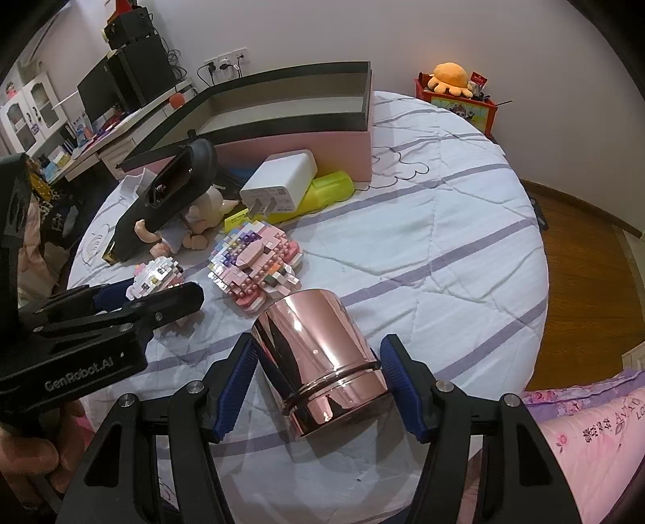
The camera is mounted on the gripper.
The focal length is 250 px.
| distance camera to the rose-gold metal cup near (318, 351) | 3.4 inches |
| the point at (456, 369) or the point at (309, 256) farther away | the point at (309, 256) |
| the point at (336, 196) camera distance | 7.0 inches |
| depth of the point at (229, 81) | 11.9 inches |
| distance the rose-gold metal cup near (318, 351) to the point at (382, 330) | 2.0 inches |
